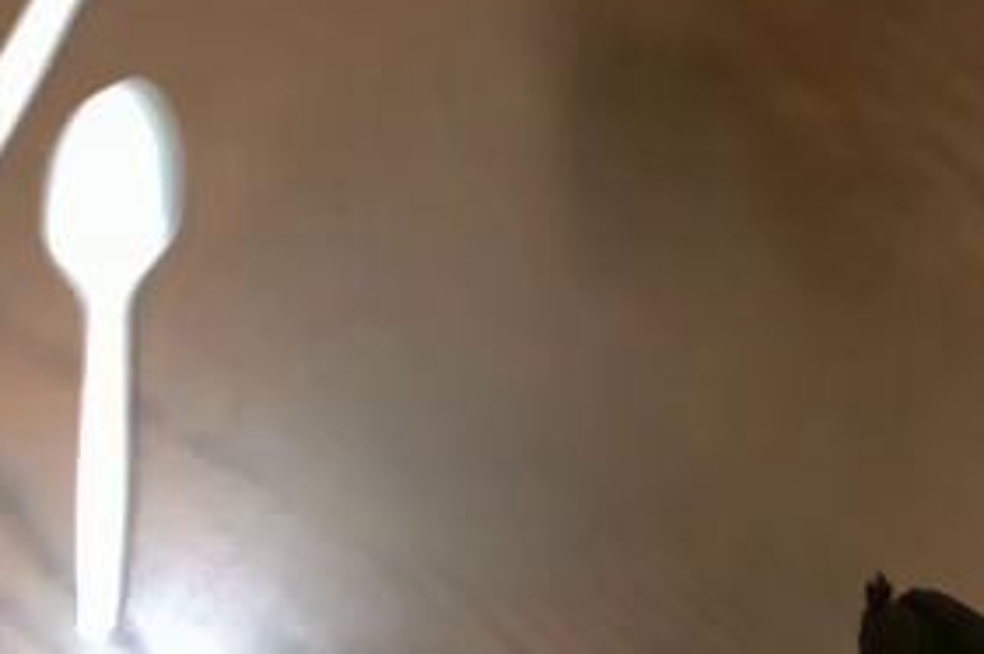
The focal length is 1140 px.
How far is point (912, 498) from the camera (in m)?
0.334
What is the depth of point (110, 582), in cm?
35.0
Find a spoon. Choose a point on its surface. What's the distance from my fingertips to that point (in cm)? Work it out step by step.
Where the fingertips would meet: pixel (351, 652), depth ≈ 9.5 cm
Spoon: pixel (117, 162), depth ≈ 35.8 cm
Forward = object depth − fingertip depth = 35.8 − 9.5 = 26.3 cm
Right of the fingertips ≈ -7.6 cm
Down from the fingertips ≈ -6.1 cm
Distance = √(forward² + right² + down²) = √(26.3² + (-7.6)² + (-6.1)²) = 28.0 cm
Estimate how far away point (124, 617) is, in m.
0.349
